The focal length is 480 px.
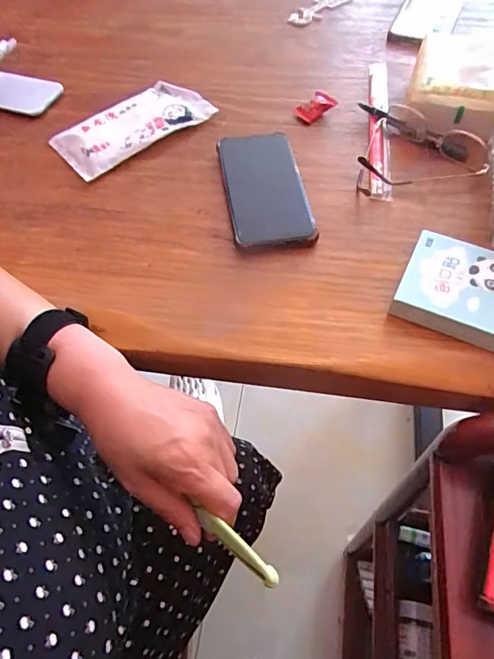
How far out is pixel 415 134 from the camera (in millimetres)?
514

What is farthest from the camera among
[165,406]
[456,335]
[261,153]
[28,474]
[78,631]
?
[261,153]

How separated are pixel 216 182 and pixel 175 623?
0.445 metres

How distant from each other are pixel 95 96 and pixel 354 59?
0.331 metres

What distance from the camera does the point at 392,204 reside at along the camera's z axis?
0.470m

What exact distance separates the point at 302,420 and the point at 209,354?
2.617 feet

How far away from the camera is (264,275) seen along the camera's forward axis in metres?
0.430

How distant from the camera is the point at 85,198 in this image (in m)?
0.487

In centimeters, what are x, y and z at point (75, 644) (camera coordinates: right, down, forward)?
(-9.7, 17.7, 26.8)

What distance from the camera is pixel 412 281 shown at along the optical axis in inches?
15.40

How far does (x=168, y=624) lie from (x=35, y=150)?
51.7 centimetres

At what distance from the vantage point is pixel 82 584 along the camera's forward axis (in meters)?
0.293

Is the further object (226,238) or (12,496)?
(226,238)

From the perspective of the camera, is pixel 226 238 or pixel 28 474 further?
pixel 226 238

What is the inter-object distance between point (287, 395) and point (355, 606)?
1.550ft

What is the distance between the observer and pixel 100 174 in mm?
501

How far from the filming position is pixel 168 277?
17.00 inches

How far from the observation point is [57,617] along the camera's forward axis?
26.2cm

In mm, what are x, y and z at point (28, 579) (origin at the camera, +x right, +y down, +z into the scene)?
(-119, 135, 257)

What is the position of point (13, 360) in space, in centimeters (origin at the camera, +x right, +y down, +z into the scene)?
(-17.2, 2.3, 35.0)

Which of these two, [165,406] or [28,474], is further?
[165,406]

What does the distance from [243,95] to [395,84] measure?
0.184 metres

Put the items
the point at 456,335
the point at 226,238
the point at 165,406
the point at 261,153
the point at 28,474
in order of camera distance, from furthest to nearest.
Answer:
the point at 261,153 → the point at 226,238 → the point at 456,335 → the point at 165,406 → the point at 28,474
